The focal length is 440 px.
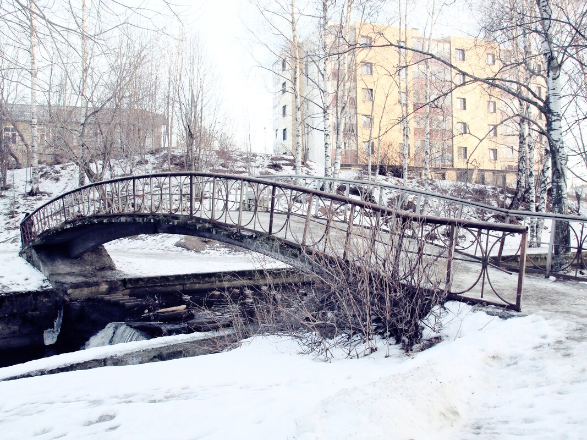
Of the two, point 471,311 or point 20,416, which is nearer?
point 20,416

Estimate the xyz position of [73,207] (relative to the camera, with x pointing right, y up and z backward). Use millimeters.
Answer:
(-5223, 294, -10518)

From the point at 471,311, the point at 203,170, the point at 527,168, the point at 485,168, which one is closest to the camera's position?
the point at 471,311

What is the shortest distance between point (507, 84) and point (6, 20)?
74.2ft

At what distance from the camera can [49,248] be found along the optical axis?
1205cm

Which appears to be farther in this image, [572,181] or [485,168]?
[485,168]

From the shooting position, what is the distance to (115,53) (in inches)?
229

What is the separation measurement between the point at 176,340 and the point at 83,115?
15545 millimetres

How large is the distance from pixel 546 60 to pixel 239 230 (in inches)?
269

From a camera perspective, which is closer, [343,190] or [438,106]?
[438,106]

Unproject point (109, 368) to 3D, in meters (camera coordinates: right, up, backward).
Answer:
(-2.16, -1.74, -5.19)

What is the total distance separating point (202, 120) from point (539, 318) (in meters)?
18.3

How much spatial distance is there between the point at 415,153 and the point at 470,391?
23934 millimetres

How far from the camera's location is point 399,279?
4.81m

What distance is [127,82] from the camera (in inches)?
725

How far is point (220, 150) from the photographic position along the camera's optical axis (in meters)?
25.7

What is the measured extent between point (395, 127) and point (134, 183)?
69.2 feet

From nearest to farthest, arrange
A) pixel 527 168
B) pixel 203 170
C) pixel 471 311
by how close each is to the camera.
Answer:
pixel 471 311
pixel 527 168
pixel 203 170

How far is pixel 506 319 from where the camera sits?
437cm

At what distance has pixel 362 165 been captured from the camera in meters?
26.7

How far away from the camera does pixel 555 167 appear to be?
866 centimetres

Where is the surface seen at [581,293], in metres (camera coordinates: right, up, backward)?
(3.66, -0.94, -5.60)

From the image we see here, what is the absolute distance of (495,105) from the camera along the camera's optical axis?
29.9 m
